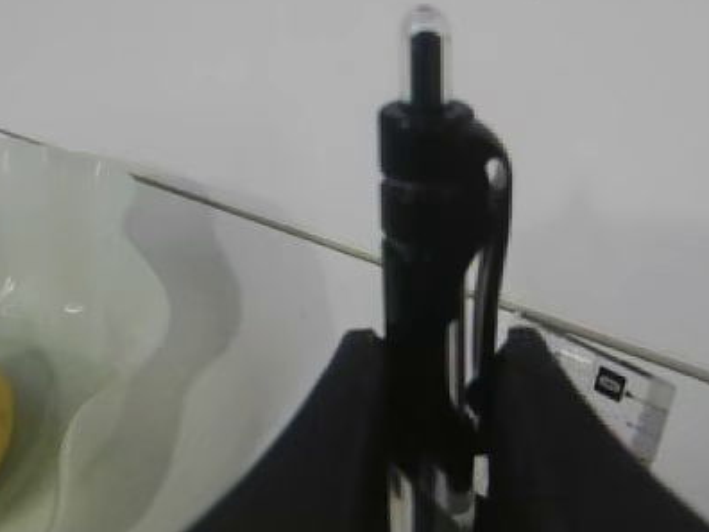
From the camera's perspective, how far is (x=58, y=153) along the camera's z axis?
1.181 feet

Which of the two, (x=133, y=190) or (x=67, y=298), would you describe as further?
(x=67, y=298)

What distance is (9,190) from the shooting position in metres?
0.375

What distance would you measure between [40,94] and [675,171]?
1.125ft

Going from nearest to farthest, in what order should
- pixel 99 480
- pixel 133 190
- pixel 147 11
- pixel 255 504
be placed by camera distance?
pixel 255 504
pixel 99 480
pixel 133 190
pixel 147 11

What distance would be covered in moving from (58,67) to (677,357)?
0.377m

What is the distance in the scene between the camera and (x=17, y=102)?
1.621 ft

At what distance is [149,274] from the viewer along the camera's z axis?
0.306m

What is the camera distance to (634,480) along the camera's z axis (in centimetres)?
8.1

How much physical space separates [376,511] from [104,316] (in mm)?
277

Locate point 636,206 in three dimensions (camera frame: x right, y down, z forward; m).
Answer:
(0.106, -0.022, 0.322)

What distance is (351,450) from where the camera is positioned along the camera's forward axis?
3.48 inches

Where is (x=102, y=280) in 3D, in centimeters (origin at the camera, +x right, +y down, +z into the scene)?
(-9.5, 0.5, 34.9)

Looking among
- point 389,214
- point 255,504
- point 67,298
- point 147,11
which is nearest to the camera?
point 255,504

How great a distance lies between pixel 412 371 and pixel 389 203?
2.2 centimetres

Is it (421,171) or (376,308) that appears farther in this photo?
(376,308)

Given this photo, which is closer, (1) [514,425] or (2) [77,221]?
(1) [514,425]

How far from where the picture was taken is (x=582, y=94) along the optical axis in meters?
0.364

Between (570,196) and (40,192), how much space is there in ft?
0.692

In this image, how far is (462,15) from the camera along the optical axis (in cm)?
42.1

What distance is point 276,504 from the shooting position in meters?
0.080

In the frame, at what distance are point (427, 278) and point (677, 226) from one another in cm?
23.6

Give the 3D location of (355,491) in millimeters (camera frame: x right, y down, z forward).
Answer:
(0, 20, 82)
